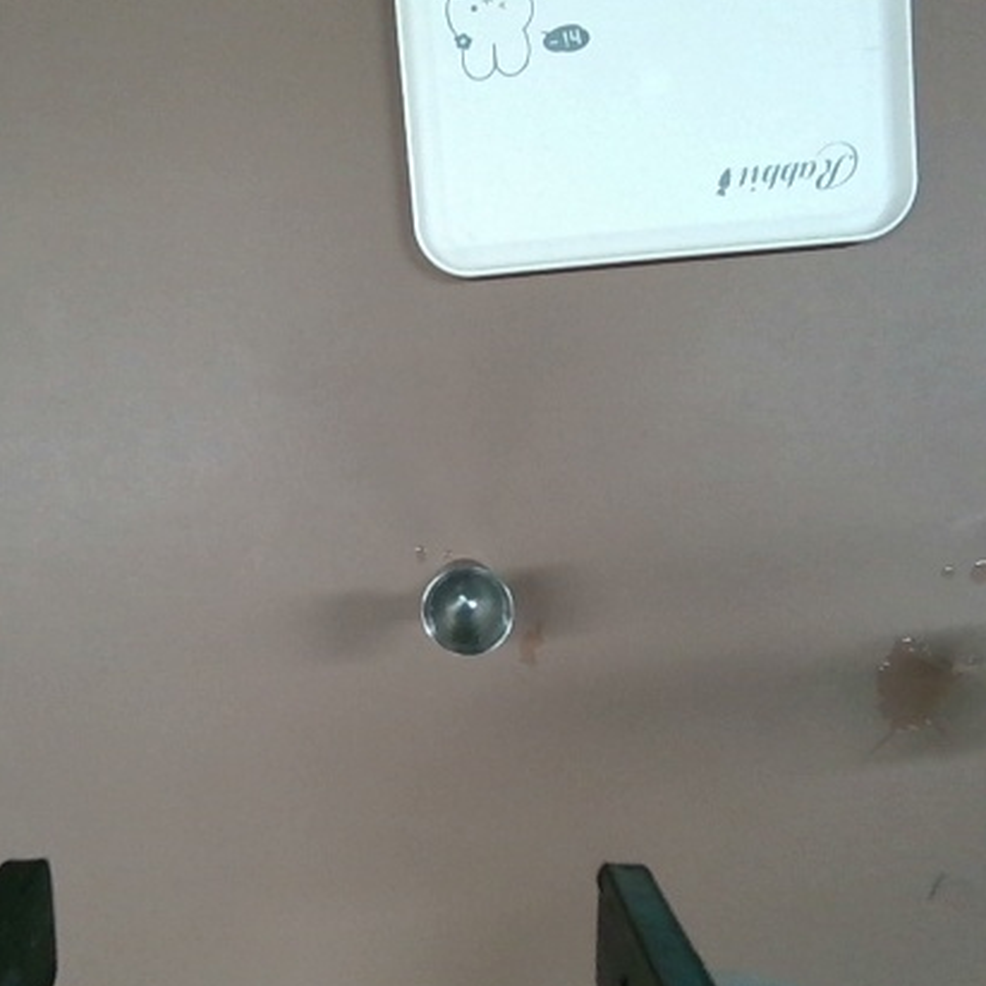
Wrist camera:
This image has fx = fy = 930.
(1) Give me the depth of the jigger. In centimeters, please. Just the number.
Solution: 48.6
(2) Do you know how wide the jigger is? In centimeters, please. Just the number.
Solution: 4.8
